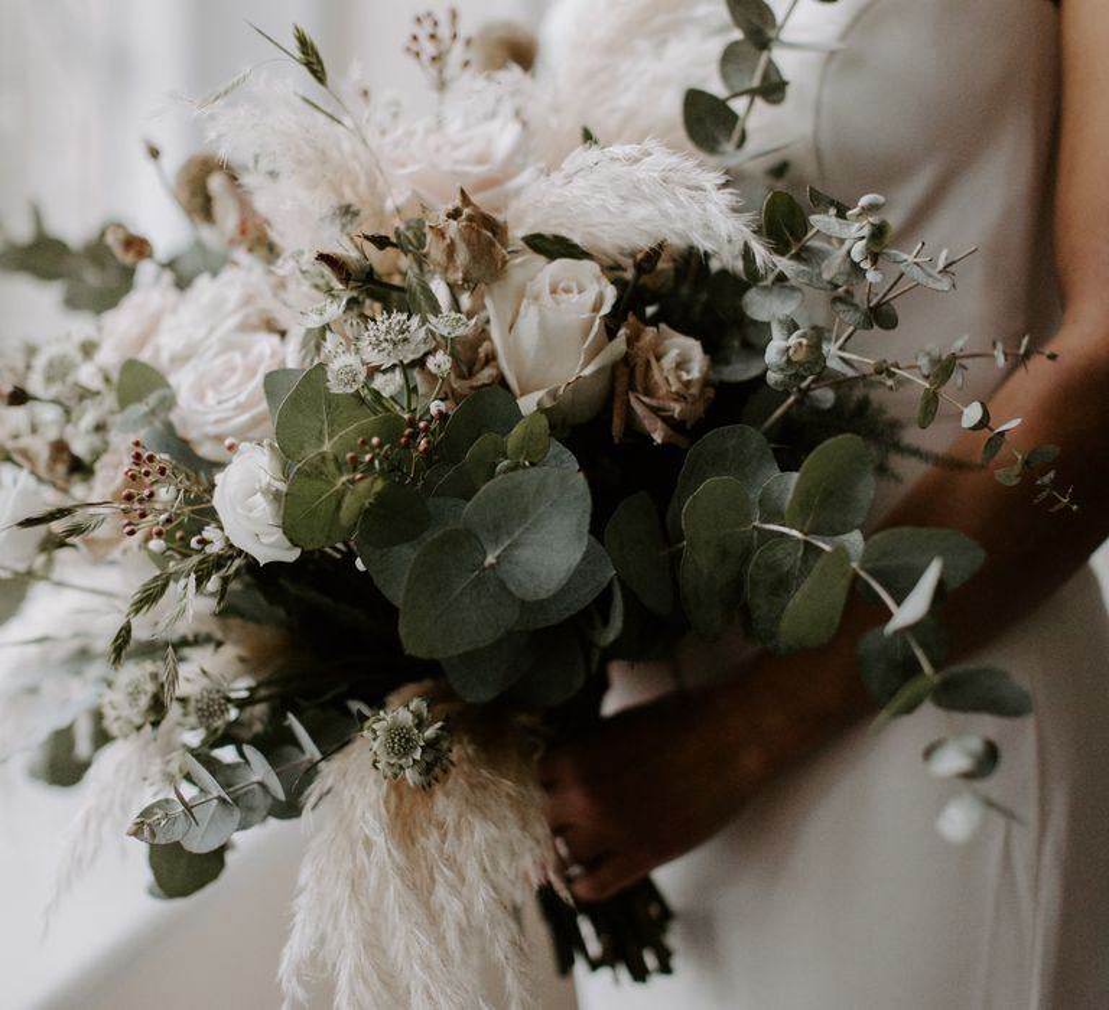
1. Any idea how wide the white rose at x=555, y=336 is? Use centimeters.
4.9 centimeters
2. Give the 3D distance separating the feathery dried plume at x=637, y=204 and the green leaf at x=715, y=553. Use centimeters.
13.3 centimeters
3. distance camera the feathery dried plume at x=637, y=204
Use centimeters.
58.0 centimeters
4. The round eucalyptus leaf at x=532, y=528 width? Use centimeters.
4.6 centimeters
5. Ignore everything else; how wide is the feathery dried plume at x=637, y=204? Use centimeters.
4.3 centimeters
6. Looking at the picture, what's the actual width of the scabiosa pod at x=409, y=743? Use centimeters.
2.8 centimeters
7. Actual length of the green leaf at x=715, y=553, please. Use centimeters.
5.9 centimeters
